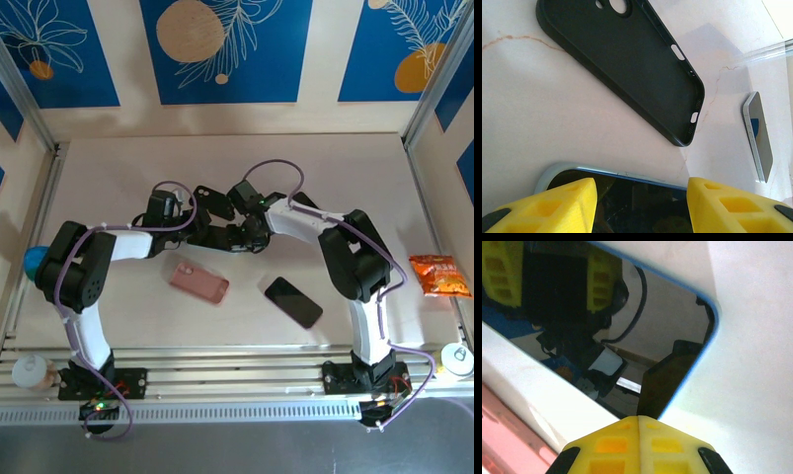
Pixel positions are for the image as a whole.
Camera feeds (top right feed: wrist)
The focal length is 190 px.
Subtracting the depth of the spot at pixel (x=522, y=183) from that of the spot at pixel (x=656, y=128) gives 6 centimeters.
The nearer to the camera, of the black phone case at (x=627, y=63) and the spot at pixel (x=549, y=139), is the spot at pixel (x=549, y=139).
The photo places the spot at pixel (x=722, y=178) at a depth of 23 centimeters.
The estimated depth of the spot at pixel (x=586, y=103) from the camera is 11 centimeters.
The spot at pixel (x=609, y=165) has a depth from the camera of 12 centimeters.
Seen from the camera, the spot at pixel (x=776, y=174) lies at a depth of 40 centimeters.
Measured point to point, the spot at pixel (x=586, y=103) and the black phone case at (x=627, y=63) are 4 centimeters apart.
